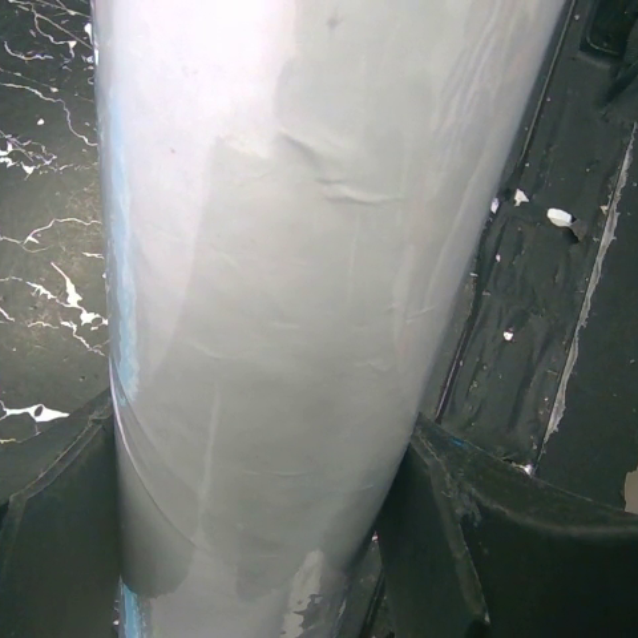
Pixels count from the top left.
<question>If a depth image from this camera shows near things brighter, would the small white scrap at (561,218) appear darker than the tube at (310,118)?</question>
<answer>yes</answer>
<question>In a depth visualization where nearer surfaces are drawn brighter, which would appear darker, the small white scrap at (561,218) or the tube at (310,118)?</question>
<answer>the small white scrap</answer>
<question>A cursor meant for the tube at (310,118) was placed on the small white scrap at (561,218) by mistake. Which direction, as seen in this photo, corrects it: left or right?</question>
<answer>left</answer>
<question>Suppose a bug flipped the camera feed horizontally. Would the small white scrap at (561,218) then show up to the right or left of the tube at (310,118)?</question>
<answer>left</answer>
